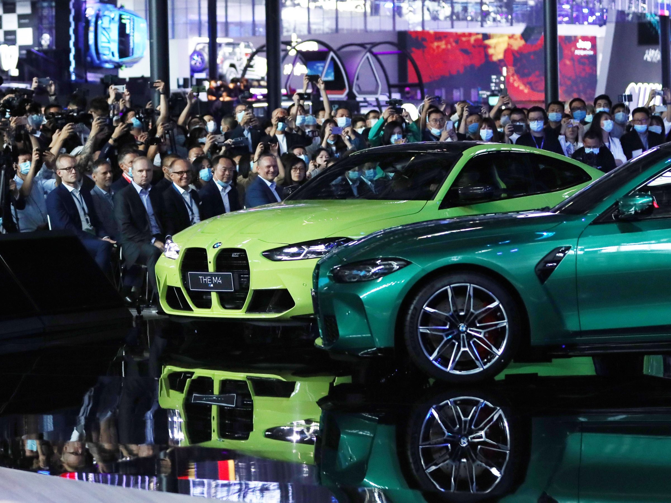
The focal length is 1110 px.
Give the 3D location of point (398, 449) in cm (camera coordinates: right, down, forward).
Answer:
(30, 95, 536)

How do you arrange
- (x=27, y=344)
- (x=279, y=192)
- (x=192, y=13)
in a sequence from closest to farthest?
1. (x=27, y=344)
2. (x=279, y=192)
3. (x=192, y=13)

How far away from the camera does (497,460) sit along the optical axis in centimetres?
511

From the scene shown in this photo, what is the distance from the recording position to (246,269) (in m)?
8.23

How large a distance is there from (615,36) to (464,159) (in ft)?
164

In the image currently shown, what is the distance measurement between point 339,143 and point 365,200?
18.9 ft

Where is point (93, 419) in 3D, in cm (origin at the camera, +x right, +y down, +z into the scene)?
(-136, 94, 626)

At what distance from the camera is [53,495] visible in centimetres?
459

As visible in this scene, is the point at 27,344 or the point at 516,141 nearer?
the point at 27,344

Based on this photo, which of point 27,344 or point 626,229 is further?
point 27,344

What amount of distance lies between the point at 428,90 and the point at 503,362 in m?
49.5

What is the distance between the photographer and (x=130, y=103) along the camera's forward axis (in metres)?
16.9

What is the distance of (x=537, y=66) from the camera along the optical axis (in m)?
57.8

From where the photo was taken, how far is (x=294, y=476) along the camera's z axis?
4855mm

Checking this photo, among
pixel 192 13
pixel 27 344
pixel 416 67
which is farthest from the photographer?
pixel 192 13

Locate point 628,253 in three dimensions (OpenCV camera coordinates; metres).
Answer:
(1.69, 0.01, 6.41)

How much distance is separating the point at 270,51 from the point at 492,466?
22561 millimetres

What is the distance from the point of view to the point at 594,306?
21.2 ft

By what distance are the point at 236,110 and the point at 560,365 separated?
9964 mm

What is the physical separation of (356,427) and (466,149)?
13.1 ft

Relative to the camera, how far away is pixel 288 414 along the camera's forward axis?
20.4 ft

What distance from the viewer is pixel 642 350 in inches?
258

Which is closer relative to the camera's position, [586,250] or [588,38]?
[586,250]
